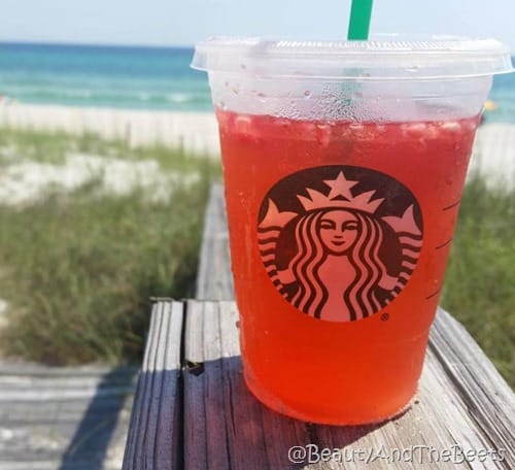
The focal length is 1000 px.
> What's the depth of the red drink located at (343, 208) in this frame? Roughly is fine.
32 cm
> how far away is the point at (347, 182) from the camera in this shot
Roughly is fine.
31 cm
> Need depth of the point at (302, 217) from the camera. Roughly is fine.
32 cm
> At what distance from the camera does the point at (469, 128) appear? Roughly is fine.
33 cm
> Find the distance between the point at (402, 84) and the camera. Roughly is fine.
31 cm
